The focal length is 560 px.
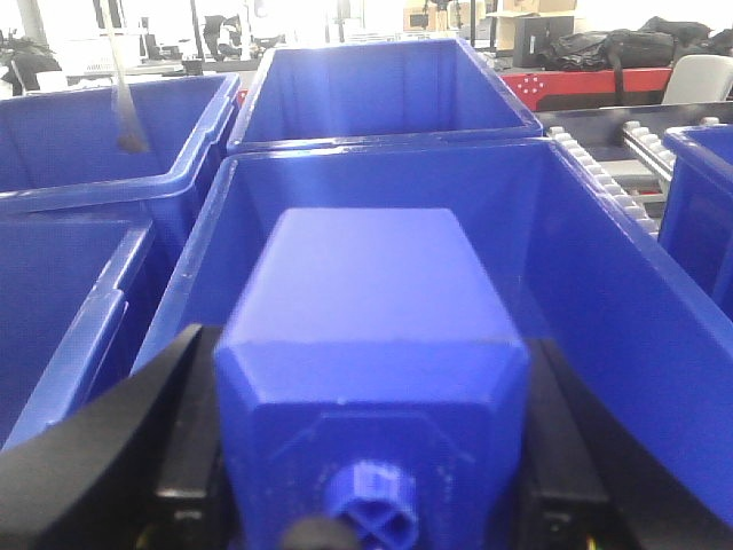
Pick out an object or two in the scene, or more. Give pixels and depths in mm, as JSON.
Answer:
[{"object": "empty blue bin", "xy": [596, 264], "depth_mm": 480}]

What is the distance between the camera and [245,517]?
0.079 meters

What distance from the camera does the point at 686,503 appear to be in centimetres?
6.8

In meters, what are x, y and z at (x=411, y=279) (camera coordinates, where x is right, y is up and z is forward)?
(0.010, -0.005, 0.093)

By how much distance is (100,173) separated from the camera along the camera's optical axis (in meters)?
0.811

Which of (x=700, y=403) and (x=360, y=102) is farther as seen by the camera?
(x=360, y=102)

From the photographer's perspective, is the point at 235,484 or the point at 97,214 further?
the point at 97,214

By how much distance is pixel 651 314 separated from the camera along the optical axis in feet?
1.306

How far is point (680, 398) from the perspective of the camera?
0.365 meters

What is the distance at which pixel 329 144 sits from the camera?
0.607 m

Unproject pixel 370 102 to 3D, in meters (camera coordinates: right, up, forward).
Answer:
(0.031, 0.262, 1.013)

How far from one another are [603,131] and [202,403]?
3.779 feet

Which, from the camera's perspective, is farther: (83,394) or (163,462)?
(83,394)

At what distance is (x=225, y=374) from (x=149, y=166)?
80.0 centimetres

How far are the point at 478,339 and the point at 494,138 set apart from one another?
1.821 feet

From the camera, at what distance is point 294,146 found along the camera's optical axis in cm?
60.7

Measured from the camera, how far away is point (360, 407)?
0.067 m

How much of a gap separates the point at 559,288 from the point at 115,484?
0.543m
